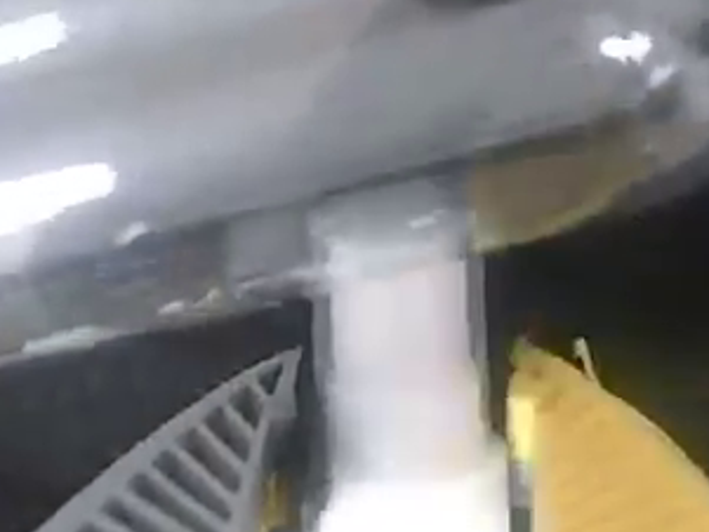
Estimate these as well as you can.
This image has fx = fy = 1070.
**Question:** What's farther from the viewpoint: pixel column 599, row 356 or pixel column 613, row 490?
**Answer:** pixel column 599, row 356

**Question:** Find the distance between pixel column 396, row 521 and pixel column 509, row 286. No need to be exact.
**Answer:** ~3 centimeters

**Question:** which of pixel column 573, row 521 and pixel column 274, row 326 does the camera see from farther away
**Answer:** pixel column 274, row 326

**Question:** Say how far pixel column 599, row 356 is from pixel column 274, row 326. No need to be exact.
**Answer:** ~4 centimeters

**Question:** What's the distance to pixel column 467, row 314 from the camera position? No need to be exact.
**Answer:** ~12 centimeters

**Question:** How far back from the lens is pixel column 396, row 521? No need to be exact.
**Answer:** ~12 centimeters

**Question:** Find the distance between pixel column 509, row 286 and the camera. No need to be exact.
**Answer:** ~13 centimeters

